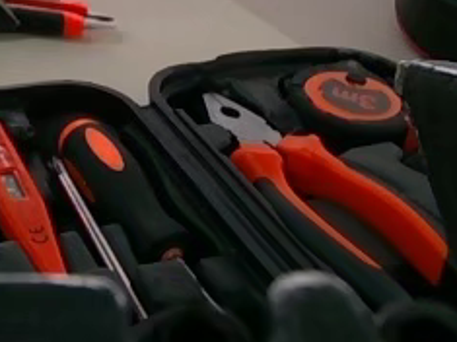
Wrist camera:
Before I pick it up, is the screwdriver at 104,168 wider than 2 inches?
nope

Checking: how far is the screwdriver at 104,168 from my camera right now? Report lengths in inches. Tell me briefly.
11.5 inches.

